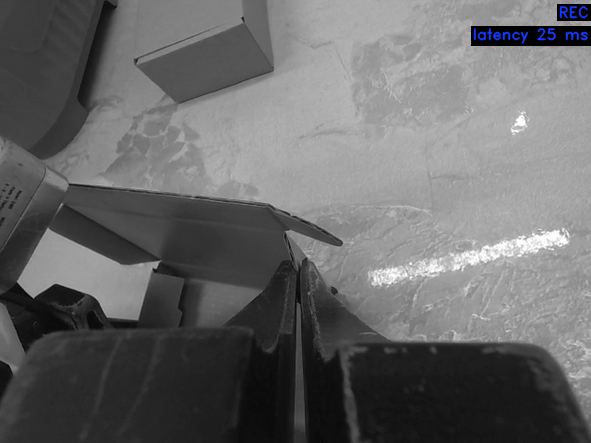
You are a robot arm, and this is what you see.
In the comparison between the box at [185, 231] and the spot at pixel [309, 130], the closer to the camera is the box at [185, 231].
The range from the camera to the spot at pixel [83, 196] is 6.4 inches.
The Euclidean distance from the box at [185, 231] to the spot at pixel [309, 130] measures 5.1 inches.
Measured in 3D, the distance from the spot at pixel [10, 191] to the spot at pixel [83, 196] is 1.7 inches.
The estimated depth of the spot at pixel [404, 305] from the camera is 8.2 inches.
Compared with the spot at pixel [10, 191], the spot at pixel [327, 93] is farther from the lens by 5.8 inches.
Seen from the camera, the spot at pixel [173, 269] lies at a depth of 9.6 inches.
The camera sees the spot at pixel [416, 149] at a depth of 9.1 inches.
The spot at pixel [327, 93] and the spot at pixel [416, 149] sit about 3.2 inches from each other.
